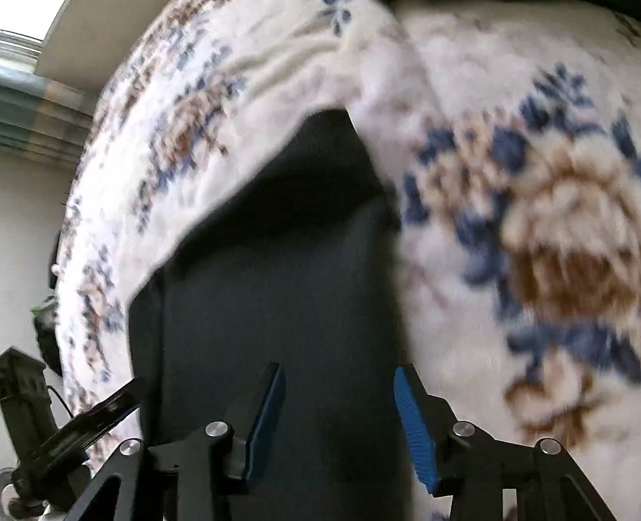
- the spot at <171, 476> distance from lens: 0.058 m
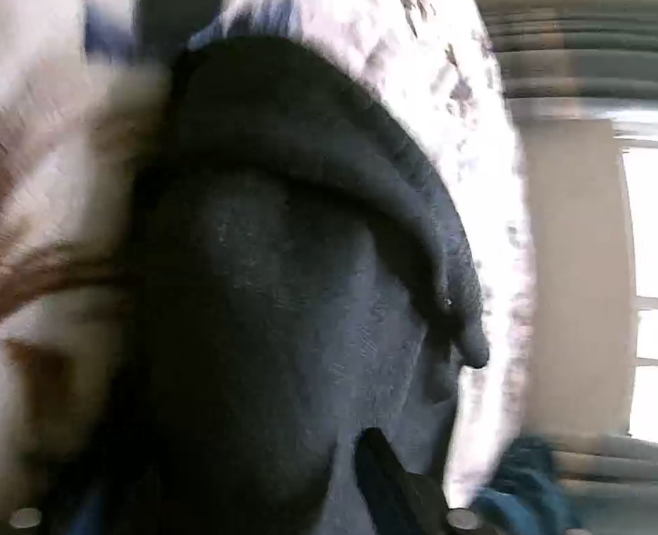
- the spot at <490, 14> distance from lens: 1.735 m
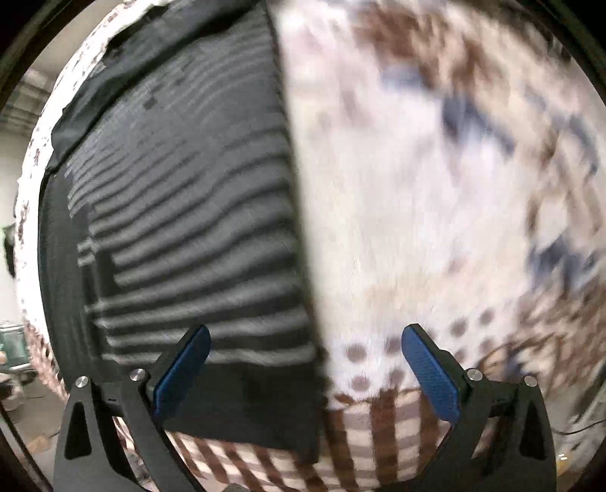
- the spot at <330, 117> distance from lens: 0.128 m
